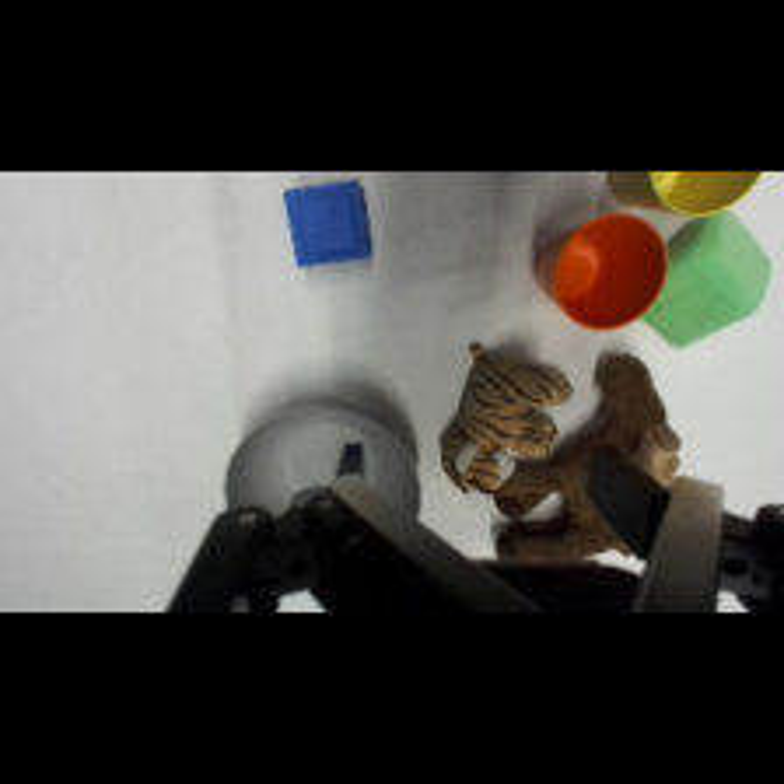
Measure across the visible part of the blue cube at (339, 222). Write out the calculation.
True size ≈ 5.5 cm
Endpoints: (292, 228), (365, 219)
Size in pixels = √((365 − 292)² + (228 − 219)²) = 74 px
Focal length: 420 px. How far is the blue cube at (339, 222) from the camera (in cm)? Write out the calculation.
Depth = focal length × true size ÷ size in pixels = 420 × 5.5 ÷ 74 = 31.2 cm
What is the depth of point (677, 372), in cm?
40.7
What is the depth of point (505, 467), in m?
0.386
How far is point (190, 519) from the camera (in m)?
0.458
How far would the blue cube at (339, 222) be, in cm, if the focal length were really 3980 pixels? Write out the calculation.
Depth = focal length × true size ÷ size in pixels = 3980 × 5.5 ÷ 74 = 295.8 cm
